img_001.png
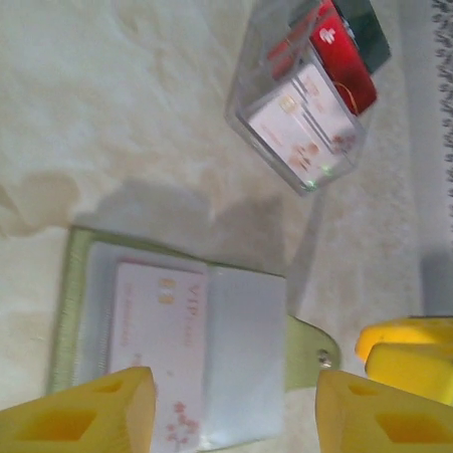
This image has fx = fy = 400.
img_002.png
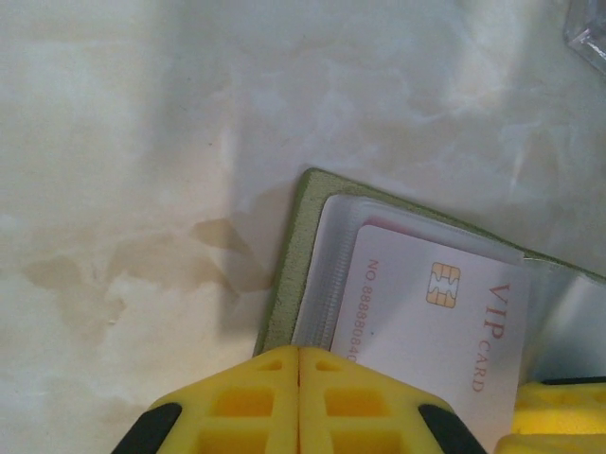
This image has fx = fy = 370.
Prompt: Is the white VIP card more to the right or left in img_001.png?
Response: left

